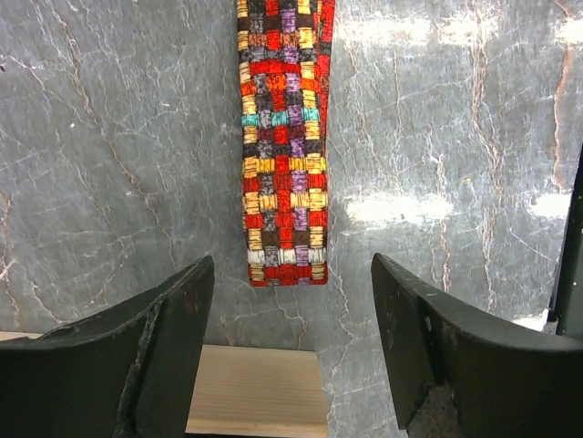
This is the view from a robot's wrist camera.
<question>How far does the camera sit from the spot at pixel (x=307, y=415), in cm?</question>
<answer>around 15.6 centimetres</answer>
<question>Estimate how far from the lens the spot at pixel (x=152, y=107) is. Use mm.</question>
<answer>around 166 millimetres</answer>
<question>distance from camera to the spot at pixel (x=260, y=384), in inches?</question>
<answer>around 6.8 inches</answer>
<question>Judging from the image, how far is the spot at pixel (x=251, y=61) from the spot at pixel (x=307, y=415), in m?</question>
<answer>around 0.154 metres</answer>
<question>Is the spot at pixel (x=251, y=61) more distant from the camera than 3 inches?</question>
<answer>yes</answer>
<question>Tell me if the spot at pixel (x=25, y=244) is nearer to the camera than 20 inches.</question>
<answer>yes</answer>
